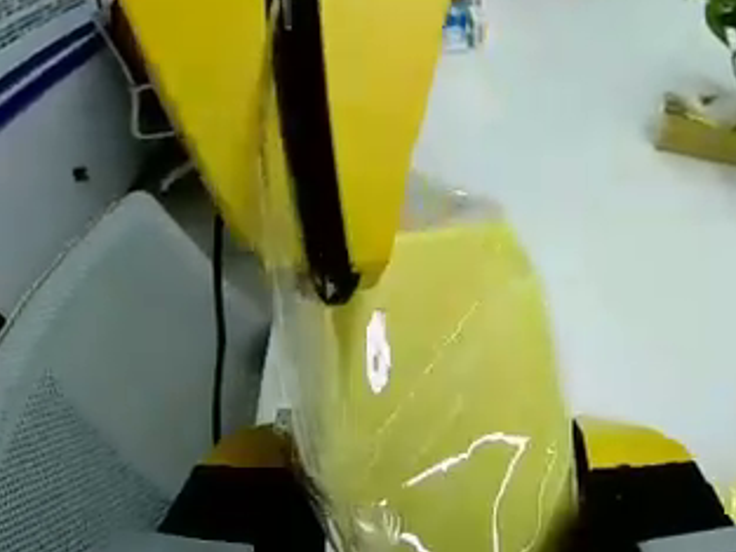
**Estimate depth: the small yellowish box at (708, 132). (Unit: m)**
Around 0.491 meters.

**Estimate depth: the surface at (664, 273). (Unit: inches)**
Around 15.8 inches.

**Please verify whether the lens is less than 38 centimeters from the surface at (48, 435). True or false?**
True.

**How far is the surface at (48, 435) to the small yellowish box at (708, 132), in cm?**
Around 71.9 centimeters.

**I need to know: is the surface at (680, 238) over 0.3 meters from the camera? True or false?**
True.

